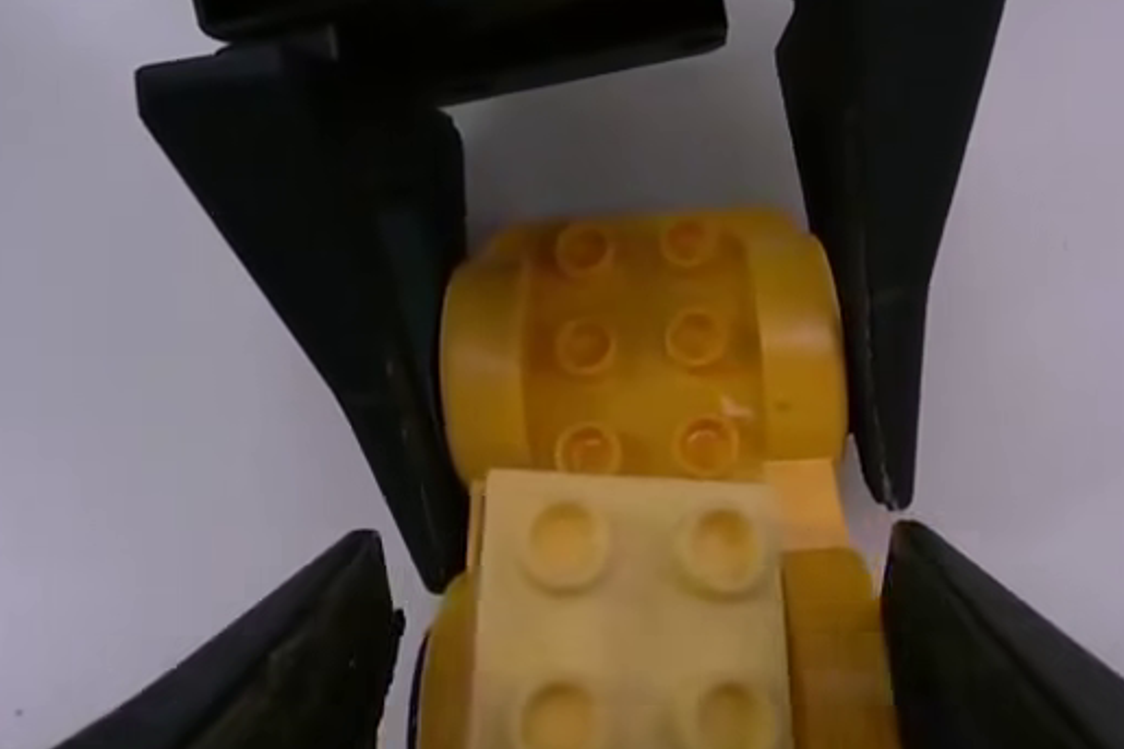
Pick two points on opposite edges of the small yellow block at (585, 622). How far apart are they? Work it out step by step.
Real size ~ 3.2 cm
Endpoints: (476, 622), (784, 622)
Apparent size = 784 - 476 = 308 px
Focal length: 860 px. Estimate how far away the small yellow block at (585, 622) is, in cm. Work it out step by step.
Distance = focal length * real size / apparent size = 860 * 3.2 / 308 = 8.9 cm
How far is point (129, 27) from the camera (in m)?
0.19
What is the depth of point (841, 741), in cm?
8.7
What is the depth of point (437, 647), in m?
0.10
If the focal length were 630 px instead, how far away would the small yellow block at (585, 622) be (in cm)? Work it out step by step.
Distance = focal length * real size / apparent size = 630 * 3.2 / 308 = 6.5 cm
